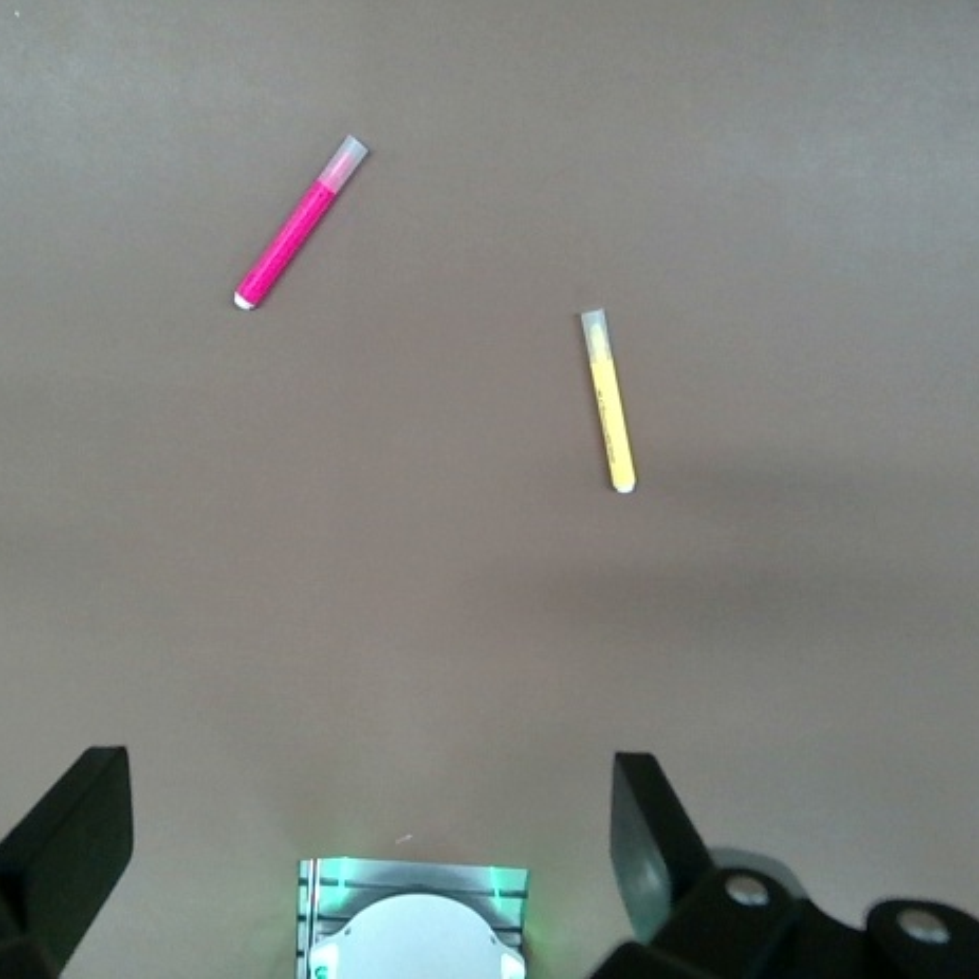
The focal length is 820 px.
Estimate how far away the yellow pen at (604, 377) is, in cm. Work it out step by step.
True size ≈ 13.0 cm
Edge pixels: (592, 312), (626, 491)
Size in the image = √((626 - 592)² + (491 - 312)²) = 182 px
Distance from the camera = focal length × true size / size in the image = 820 × 13.0 / 182 = 58.6 cm
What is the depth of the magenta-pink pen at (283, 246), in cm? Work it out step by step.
True size ≈ 13.3 cm
Edge pixels: (239, 307), (359, 143)
Size in the image = √((359 - 239)² + (307 - 143)²) = 203 px
Distance from the camera = focal length × true size / size in the image = 820 × 13.3 / 203 = 53.7 cm
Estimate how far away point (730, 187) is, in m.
0.545
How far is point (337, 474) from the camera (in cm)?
59.8
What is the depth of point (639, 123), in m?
0.533
